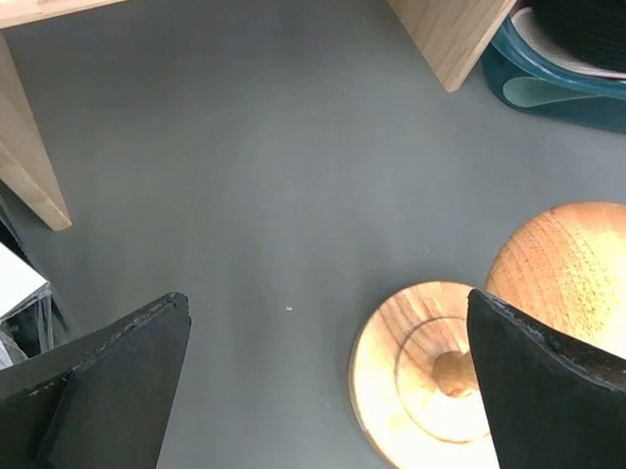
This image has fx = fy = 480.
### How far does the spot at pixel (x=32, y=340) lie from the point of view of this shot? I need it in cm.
17.0

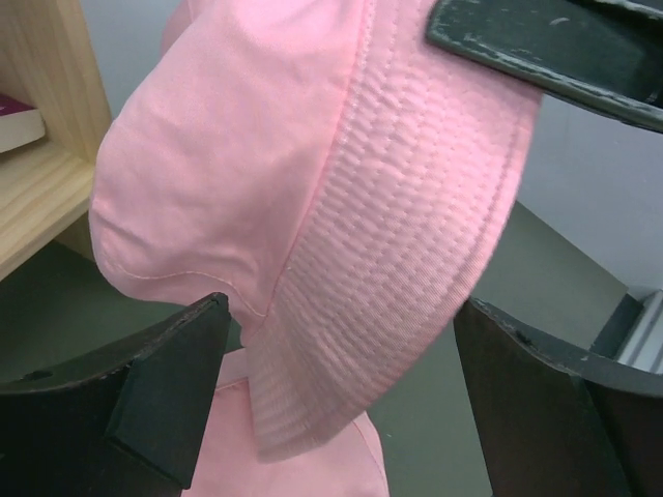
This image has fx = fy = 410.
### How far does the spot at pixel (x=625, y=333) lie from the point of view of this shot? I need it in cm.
63.4

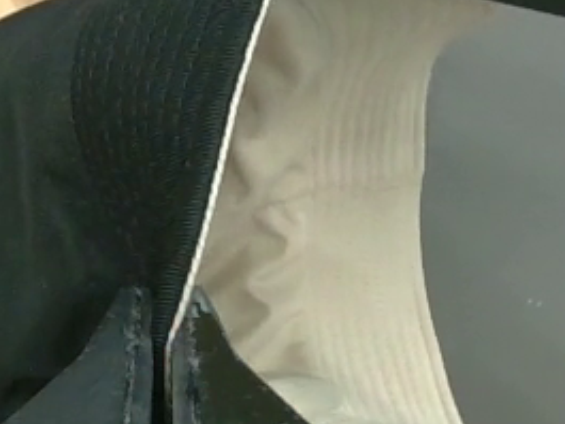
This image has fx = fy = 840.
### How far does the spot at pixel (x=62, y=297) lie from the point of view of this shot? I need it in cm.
15.8

